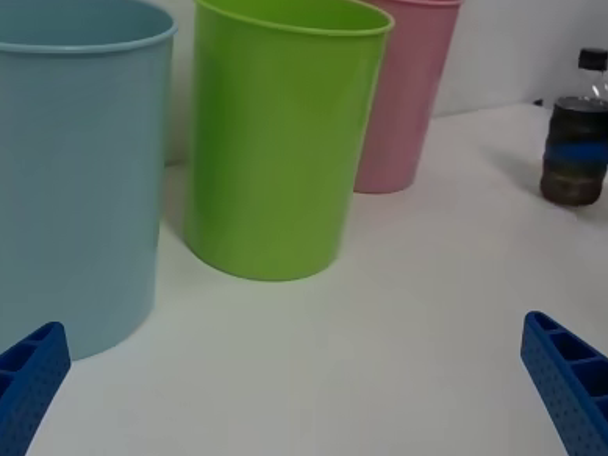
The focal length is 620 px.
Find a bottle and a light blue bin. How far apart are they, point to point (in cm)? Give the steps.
Bottle: pixel (591, 105), depth ≈ 66.2 cm
Light blue bin: pixel (46, 139), depth ≈ 31.5 cm
Offset across the image ≈ 44.8 cm
Depth offset = 66.2 − 31.5 = 34.7 cm
Total distance = √(offset across the image² + depth offset²) = √(44.8² + 34.7²) = 56.7 cm
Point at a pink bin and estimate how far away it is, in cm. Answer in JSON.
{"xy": [424, 22], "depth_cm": 58.2}
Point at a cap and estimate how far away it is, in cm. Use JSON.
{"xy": [599, 60], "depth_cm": 67.2}
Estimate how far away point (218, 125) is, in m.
0.45
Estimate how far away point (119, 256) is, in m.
0.37
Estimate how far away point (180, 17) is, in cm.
57.8
